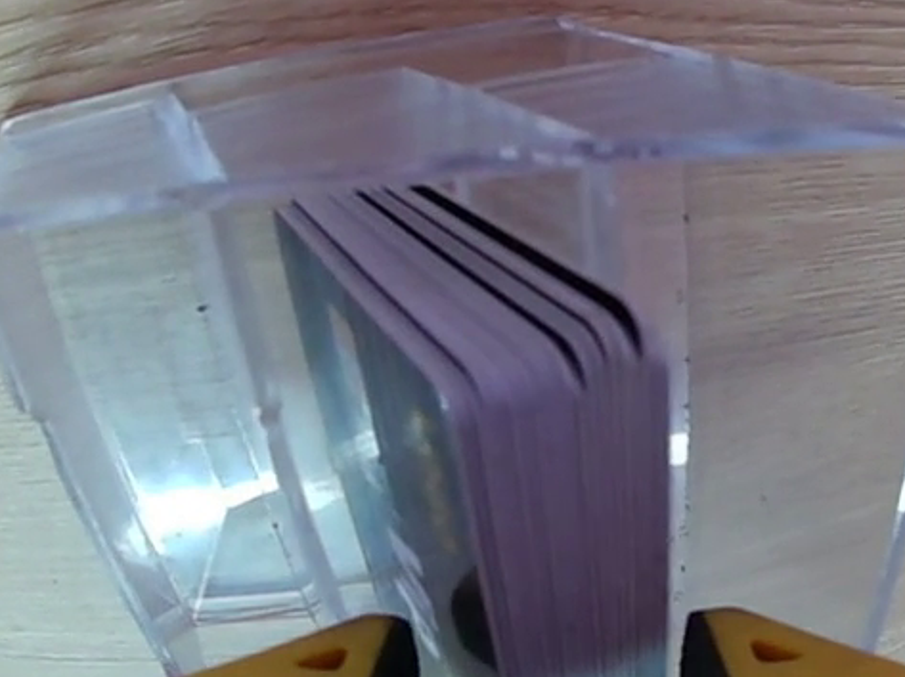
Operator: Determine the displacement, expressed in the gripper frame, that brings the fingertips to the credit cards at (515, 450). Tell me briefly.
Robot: The move is 4 mm to the left, 40 mm up and 7 mm back.
